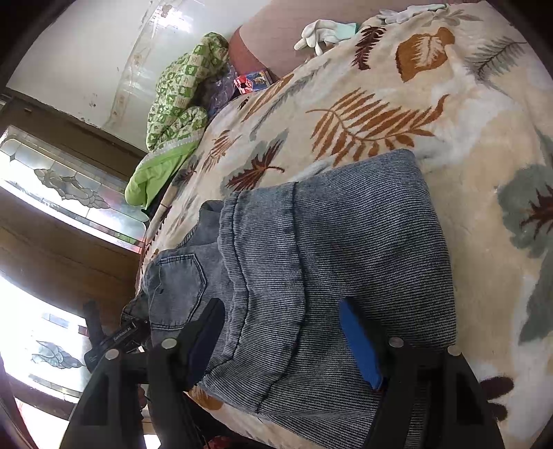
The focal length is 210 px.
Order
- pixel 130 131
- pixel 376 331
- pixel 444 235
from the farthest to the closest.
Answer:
pixel 130 131 > pixel 444 235 > pixel 376 331

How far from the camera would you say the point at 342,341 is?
0.349ft

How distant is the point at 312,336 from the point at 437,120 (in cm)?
19.5

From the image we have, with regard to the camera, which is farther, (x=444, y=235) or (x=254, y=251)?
(x=254, y=251)

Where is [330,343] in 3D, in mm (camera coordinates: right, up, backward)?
(28, -57, -110)

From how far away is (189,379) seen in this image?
0.061 meters

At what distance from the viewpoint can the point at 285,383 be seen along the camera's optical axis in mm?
104

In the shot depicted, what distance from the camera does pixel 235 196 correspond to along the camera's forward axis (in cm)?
17.8

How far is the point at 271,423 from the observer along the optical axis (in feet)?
0.429

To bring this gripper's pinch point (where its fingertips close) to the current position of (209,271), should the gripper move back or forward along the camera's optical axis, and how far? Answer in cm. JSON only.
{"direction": "forward", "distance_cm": 10.9}

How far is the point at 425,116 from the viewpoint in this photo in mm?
128

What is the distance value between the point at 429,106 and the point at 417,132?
4.0 cm

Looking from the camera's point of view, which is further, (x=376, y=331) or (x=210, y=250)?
(x=210, y=250)

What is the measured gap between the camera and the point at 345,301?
0.336 feet

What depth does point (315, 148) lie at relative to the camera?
21.5 cm

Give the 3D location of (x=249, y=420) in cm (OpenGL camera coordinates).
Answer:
(-2.9, -16.7, -14.8)

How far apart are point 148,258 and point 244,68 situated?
63.6 cm

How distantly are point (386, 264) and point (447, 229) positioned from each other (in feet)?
0.158

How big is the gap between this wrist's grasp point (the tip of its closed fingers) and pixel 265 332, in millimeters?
25

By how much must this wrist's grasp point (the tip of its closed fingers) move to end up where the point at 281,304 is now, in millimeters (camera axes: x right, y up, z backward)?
(-1, -2, -4)

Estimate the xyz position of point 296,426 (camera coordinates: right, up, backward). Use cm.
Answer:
(1.0, -11.0, -9.2)

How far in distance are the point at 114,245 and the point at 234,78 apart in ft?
3.101

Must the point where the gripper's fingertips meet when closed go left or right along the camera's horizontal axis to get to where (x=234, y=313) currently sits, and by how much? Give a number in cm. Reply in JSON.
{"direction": "left", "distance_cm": 3.7}

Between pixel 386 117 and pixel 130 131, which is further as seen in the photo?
pixel 130 131

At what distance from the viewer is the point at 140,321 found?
26.6 centimetres

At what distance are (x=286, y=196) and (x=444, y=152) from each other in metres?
0.125

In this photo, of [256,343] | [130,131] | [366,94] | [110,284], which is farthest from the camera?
[130,131]
